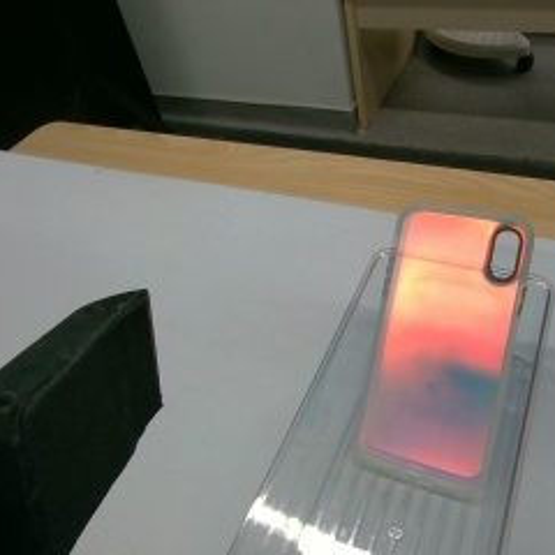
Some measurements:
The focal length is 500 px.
**Question:** The length of the phone is what?
A: 41 millimetres
B: 149 millimetres
C: 282 millimetres
D: 78 millimetres
**Answer:** B

**Question:** In this image, is the phone narrower than 30 millimetres?
A: Yes
B: No
**Answer:** B

**Question:** Using depth, how far is the phone at (433, 405) from the case at (341, 507)?
A: 23 millimetres
B: 41 millimetres
C: 74 millimetres
D: 132 millimetres
**Answer:** C

